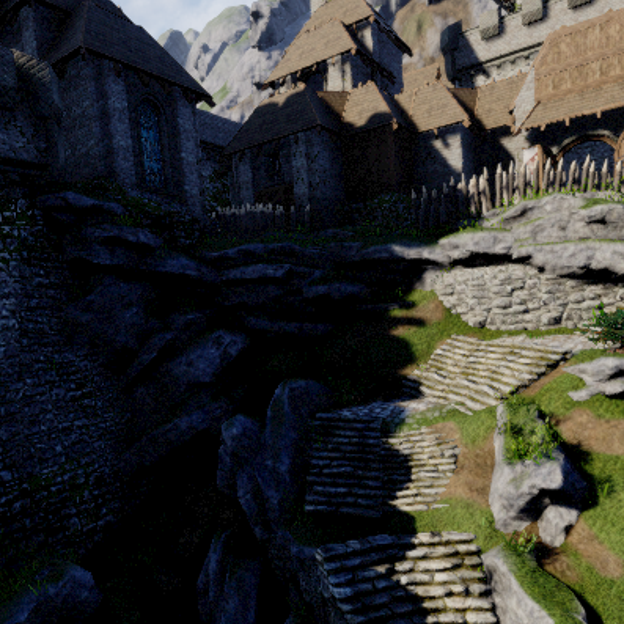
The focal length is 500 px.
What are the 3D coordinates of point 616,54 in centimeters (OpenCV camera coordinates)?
(1438, -1209, 2671)

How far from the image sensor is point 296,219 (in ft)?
96.3

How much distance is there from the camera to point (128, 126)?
21069mm

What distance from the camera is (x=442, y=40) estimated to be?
45.4 meters

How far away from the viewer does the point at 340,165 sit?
3084 cm

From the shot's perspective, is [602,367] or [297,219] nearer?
[602,367]

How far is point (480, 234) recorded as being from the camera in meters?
22.2

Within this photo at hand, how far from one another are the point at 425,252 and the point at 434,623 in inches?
603

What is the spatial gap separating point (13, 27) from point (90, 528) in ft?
70.8

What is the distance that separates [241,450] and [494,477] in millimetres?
7708

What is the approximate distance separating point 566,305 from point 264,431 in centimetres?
1286

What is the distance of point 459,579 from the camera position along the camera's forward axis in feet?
38.9

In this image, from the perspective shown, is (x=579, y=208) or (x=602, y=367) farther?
(x=579, y=208)

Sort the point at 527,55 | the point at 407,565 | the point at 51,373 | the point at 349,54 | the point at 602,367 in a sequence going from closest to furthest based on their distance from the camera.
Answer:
1. the point at 407,565
2. the point at 602,367
3. the point at 51,373
4. the point at 349,54
5. the point at 527,55

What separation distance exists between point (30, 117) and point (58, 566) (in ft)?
48.6

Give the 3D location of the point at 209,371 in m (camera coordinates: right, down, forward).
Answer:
(-4.06, 2.41, 19.33)

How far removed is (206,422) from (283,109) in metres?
19.8

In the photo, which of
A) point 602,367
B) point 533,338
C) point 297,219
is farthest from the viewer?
point 297,219

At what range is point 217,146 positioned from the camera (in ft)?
145

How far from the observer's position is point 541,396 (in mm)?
15383

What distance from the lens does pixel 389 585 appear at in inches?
464

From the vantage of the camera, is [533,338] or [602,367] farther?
[533,338]

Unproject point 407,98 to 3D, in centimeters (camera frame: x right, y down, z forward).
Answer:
(576, -1304, 3333)
